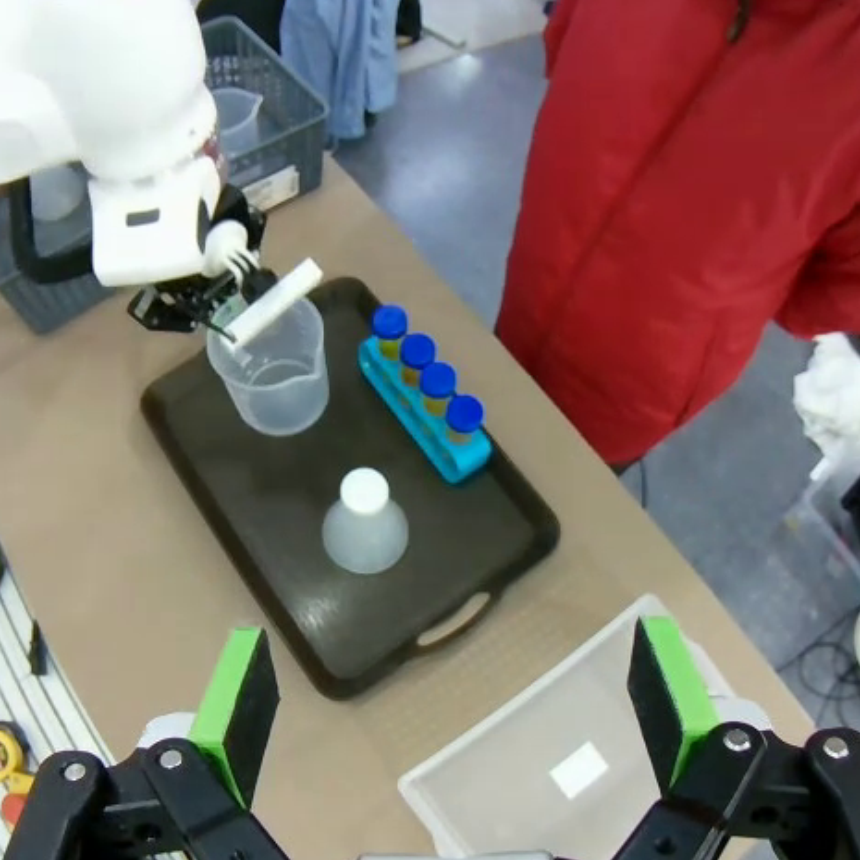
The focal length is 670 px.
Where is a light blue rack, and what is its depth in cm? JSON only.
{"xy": [428, 435], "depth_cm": 67.0}
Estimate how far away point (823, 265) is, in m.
0.530
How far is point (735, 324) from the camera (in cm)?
59.3
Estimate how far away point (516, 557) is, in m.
0.666
